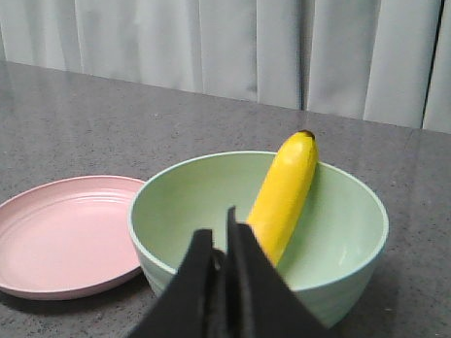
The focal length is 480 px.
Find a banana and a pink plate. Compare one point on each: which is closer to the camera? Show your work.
Banana: pixel (277, 209), depth ≈ 41.0 cm
Pink plate: pixel (56, 241), depth ≈ 49.1 cm
Comparison: 41.0 < 49.1
Answer: banana
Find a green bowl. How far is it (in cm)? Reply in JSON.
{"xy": [327, 265], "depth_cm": 41.8}
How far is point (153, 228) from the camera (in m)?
0.40
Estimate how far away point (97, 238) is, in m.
0.49
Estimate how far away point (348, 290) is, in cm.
31.2
